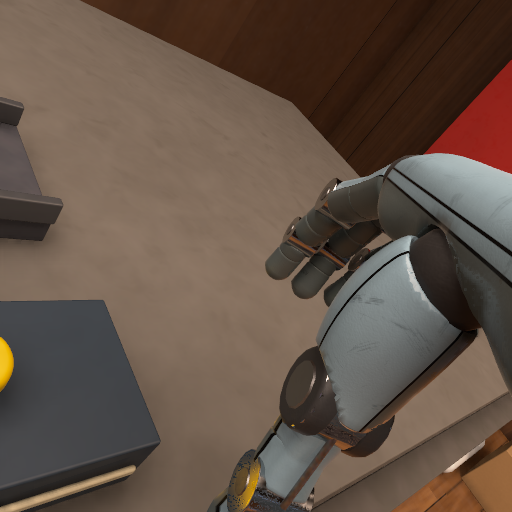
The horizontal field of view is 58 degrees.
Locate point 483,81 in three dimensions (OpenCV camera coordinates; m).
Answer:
(1.350, -1.035, 2.741)

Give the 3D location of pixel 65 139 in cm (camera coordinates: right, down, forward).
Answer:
(-22.3, -13.6, 54.0)

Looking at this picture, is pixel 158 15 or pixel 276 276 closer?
pixel 276 276

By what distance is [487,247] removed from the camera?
0.282 ft

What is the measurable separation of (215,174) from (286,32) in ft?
7.24

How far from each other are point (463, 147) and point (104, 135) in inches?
96.24

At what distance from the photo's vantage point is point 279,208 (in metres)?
0.77

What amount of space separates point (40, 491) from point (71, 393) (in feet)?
0.16

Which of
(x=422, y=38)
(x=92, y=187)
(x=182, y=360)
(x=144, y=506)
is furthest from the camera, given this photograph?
(x=422, y=38)

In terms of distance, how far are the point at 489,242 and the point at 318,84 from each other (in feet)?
10.40

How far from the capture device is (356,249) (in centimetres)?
23.5

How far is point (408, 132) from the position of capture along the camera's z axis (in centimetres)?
304.2

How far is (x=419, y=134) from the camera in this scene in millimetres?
2990

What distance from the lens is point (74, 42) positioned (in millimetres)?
766

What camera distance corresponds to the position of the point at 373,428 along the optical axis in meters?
0.12

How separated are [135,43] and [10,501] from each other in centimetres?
92.6

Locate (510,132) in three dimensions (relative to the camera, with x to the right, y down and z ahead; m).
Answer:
(1.336, -0.648, 2.425)

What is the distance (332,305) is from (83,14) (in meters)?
0.98

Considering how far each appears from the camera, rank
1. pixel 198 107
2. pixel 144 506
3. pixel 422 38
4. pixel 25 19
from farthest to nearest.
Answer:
pixel 422 38 > pixel 198 107 > pixel 25 19 > pixel 144 506

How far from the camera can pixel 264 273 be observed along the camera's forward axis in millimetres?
589

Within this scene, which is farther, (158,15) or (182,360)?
(158,15)

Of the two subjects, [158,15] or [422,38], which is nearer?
[158,15]

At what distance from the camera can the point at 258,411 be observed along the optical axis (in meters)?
0.41
